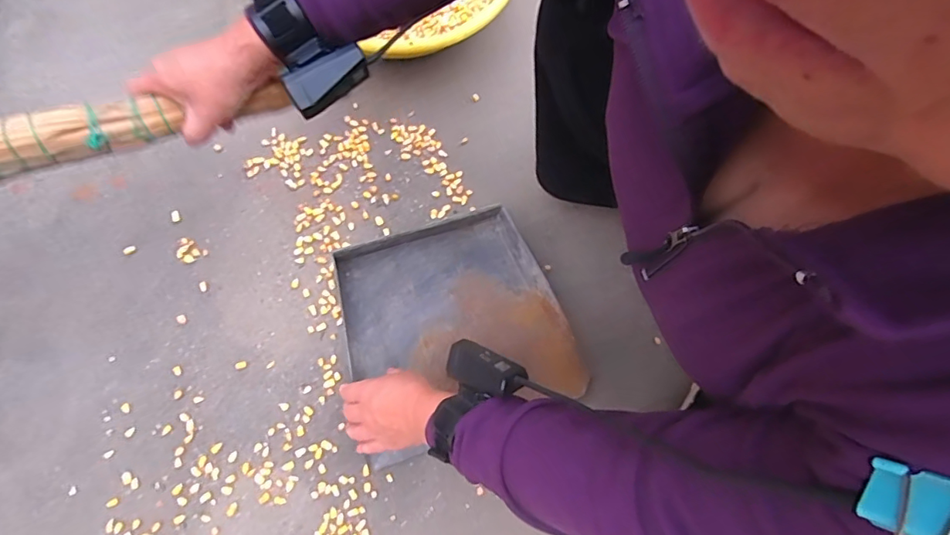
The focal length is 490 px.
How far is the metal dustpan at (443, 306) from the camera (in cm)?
63.3
